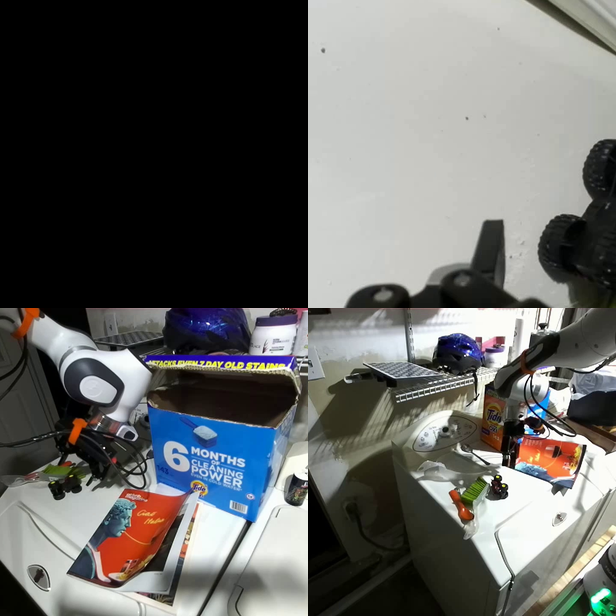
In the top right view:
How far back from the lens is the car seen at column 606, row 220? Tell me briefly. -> From the lens, the car seen at column 606, row 220 is about 0.218 meters away.
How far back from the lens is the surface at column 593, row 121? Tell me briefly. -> From the lens, the surface at column 593, row 121 is about 0.248 meters away.
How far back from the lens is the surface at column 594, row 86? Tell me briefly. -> From the lens, the surface at column 594, row 86 is about 0.249 meters away.
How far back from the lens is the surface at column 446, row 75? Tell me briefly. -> From the lens, the surface at column 446, row 75 is about 0.209 meters away.
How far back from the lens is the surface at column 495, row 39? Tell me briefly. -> From the lens, the surface at column 495, row 39 is about 0.220 meters away.
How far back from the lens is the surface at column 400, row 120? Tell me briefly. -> From the lens, the surface at column 400, row 120 is about 0.200 meters away.
